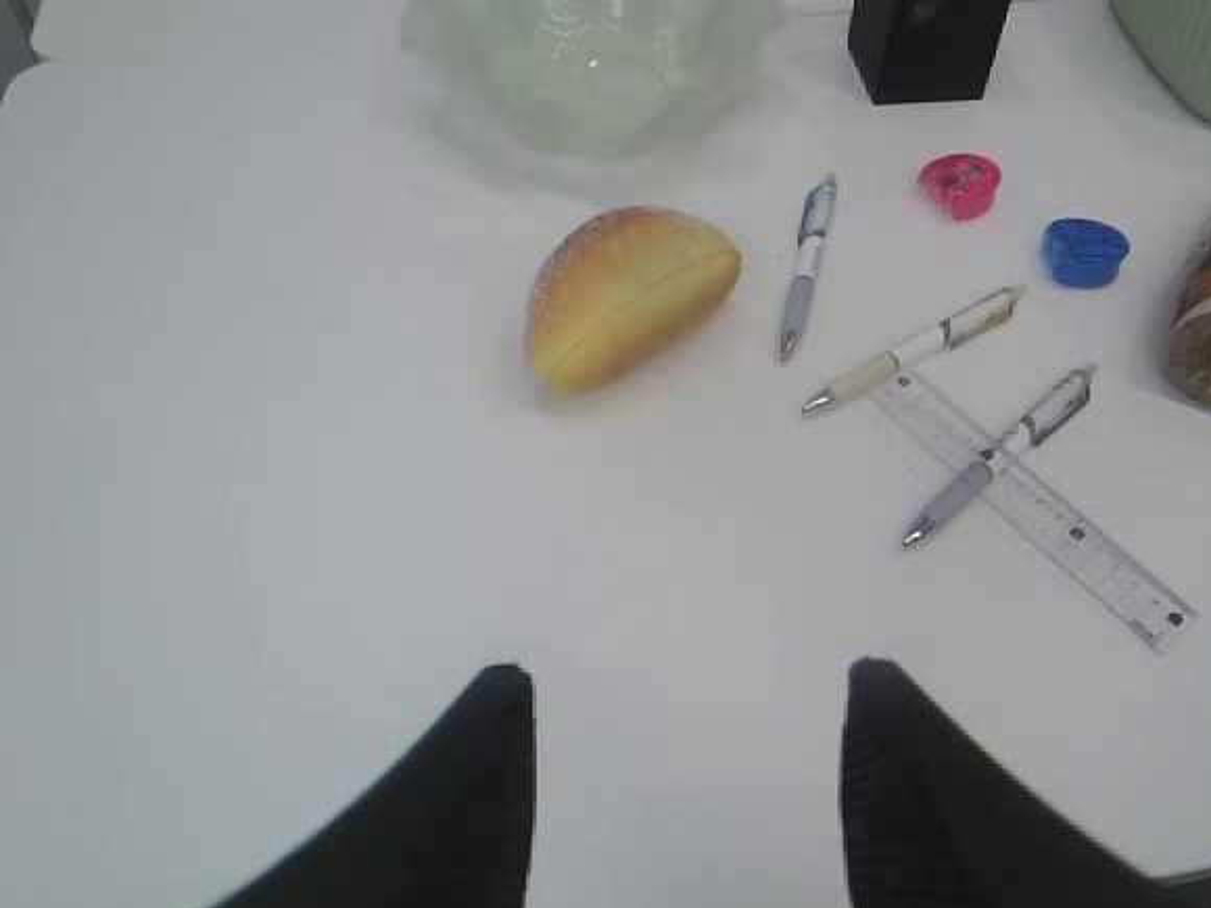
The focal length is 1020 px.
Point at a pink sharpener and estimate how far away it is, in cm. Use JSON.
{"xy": [963, 182], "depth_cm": 56.0}
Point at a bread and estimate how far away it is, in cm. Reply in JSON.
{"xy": [642, 272], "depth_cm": 44.8}
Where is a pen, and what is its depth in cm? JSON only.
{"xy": [1065, 401], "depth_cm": 47.5}
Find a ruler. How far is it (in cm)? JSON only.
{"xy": [1051, 522], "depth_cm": 43.9}
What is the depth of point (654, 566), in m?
0.420
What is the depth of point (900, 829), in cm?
9.5
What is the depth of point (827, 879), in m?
0.346
